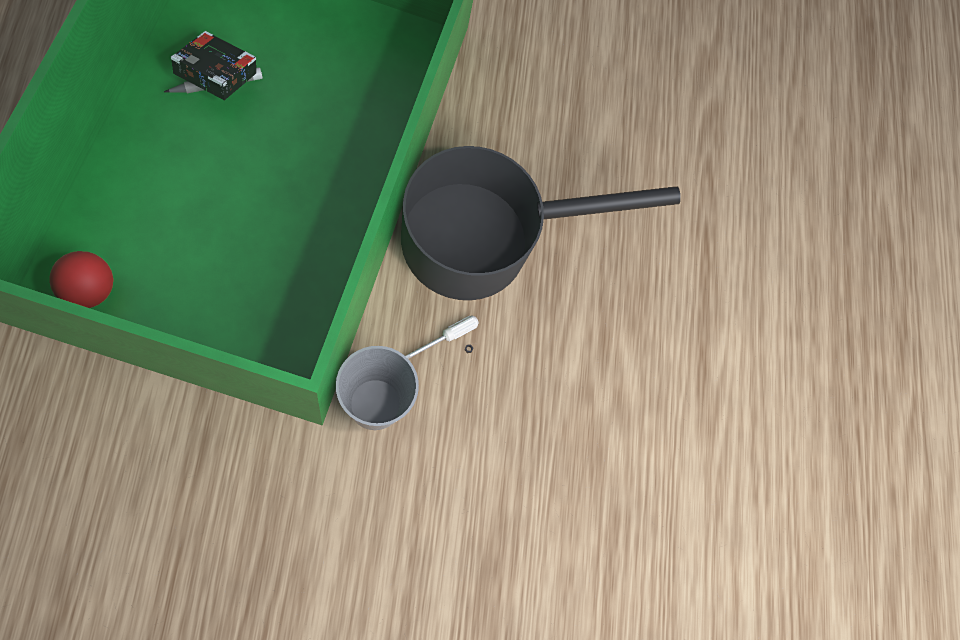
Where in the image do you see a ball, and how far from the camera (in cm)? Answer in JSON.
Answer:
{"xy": [81, 279], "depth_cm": 95.4}

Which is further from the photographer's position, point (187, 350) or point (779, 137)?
point (779, 137)

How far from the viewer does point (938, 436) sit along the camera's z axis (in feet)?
3.663

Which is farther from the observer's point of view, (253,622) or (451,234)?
(451,234)

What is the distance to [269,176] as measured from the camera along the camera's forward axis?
3.587 ft

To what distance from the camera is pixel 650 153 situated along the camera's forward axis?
118.8cm

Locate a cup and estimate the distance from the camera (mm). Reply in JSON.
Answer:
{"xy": [377, 386], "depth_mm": 1027}

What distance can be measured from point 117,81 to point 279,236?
0.286 meters

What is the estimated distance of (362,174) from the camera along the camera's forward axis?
3.650 feet

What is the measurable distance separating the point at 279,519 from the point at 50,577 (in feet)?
0.803

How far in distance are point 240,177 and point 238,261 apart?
115 millimetres

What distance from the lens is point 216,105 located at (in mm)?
1114

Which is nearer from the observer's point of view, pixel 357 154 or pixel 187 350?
pixel 187 350

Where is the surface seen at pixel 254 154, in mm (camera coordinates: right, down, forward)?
(-291, -214, 1100)

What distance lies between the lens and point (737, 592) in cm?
101.6

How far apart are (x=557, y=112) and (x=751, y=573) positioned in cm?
65.4

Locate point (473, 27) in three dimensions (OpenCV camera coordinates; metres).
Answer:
(-0.009, -0.416, 1.212)

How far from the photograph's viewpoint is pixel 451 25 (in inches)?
39.56

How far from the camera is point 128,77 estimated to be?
3.628 ft
